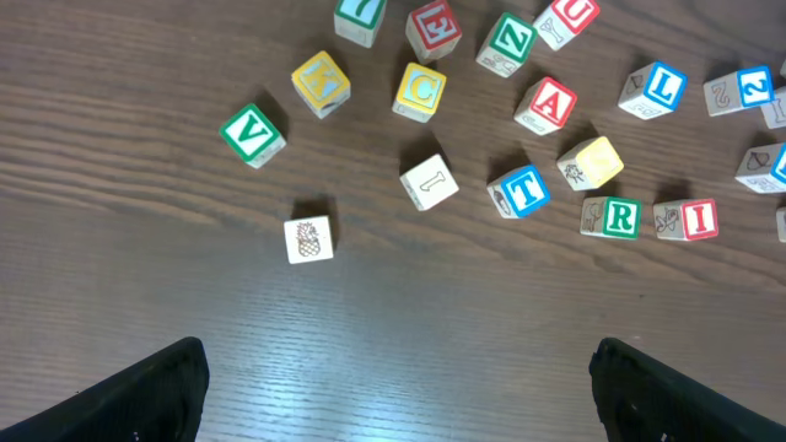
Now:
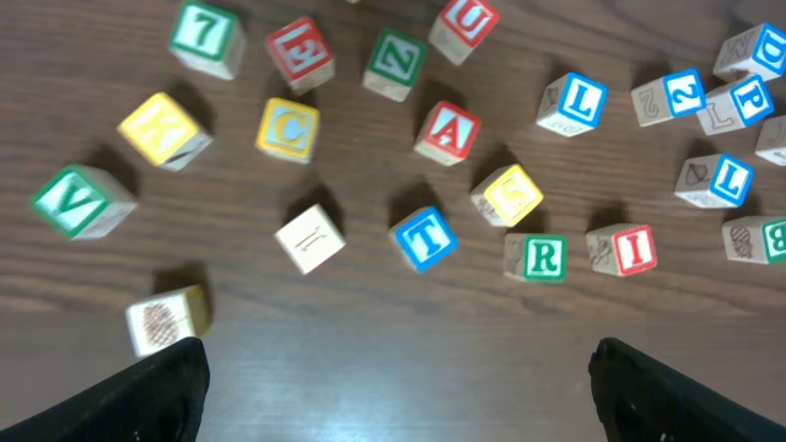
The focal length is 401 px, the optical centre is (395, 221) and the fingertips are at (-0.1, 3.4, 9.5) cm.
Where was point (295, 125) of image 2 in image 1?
[427, 87]
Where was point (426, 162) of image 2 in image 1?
[523, 130]
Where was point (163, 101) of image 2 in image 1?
[326, 57]
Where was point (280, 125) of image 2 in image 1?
[415, 86]
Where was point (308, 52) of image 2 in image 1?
[442, 27]
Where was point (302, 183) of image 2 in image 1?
[419, 139]
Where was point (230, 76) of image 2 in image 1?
[369, 45]
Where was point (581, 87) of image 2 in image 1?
[664, 75]
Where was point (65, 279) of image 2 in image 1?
[226, 200]
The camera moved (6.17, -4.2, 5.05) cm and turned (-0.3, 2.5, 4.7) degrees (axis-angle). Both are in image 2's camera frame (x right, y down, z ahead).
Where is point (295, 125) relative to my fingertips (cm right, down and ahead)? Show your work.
Same point in image 1: (427, 87)
Lens distortion: small
Without the rotation = (427, 87) rotated by (0.3, -2.5, -4.7) degrees = (398, 83)
Shift in x = 398 - 295 = 103 px
Pixels from centre = 398 - 395 = 3 px
Depth = (focal length · move right - pixels from centre · move ahead) / shift = (401 · 6.17 - 3 · 5.05) / 103 = (2474.17 - 15.15) / 103 = 2459.02 / 103 = 23.9 cm
Right of the camera = (x - centre x) · depth / focal length = (295 - 395) · 23.9 / 401 = -6.0 cm
Down from the camera = (y - centre y) · depth / focal length = (125 - 221) · 23.9 / 401 = -5.7 cm
From the fingertips = (right, down, depth) - fingertips = (-6.0, -5.7, 23.9) - (-0.1, 3.4, 9.5) = (-5.9, -9.1, 14.4) cm
Would the fingertips close on that exact spot? no
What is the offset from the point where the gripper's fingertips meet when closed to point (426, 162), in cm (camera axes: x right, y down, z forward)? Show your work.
Same point in image 1: (523, 130)
Lens distortion: small
Without the rotation = (523, 130) rotated by (0.3, -2.5, -4.7) degrees = (496, 120)
Shift in x = 496 - 426 = 70 px
Pixels from centre = 496 - 395 = 101 px
Depth = (focal length · move right - pixels from centre · move ahead) / shift = (401 · 6.17 - 101 · 5.05) / 70 = (2474.17 - 510.05) / 70 = 1964.12 / 70 = 28.1 cm
Right of the camera = (x - centre x) · depth / focal length = (426 - 395) · 28.1 / 401 = 2.2 cm
Down from the camera = (y - centre y) · depth / focal length = (162 - 221) · 28.1 / 401 = -4.1 cm
From the fingertips = (right, down, depth) - fingertips = (2.2, -4.1, 28.1) - (-0.1, 3.4, 9.5) = (2.3, -7.5, 18.6) cm
Would the fingertips close on that exact spot? no
